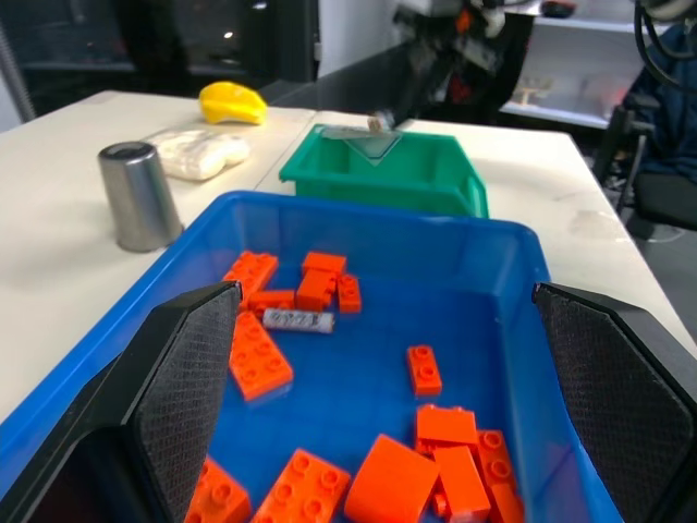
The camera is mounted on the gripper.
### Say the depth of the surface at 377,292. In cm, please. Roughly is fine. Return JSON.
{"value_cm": 33}

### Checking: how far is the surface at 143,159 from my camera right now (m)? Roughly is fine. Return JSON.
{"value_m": 0.34}

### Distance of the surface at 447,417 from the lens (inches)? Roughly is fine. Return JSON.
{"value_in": 9}

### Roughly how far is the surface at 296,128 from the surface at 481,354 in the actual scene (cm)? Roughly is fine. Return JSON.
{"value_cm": 50}

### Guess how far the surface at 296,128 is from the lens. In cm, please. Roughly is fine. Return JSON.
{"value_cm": 67}

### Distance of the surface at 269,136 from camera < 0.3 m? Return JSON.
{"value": false}

